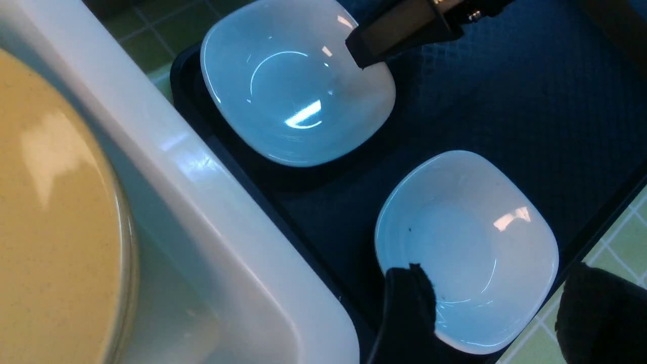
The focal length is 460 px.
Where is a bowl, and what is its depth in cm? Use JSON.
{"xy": [461, 225], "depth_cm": 34.1}
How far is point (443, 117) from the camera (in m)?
0.373
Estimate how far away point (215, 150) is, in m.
0.310
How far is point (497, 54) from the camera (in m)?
0.405
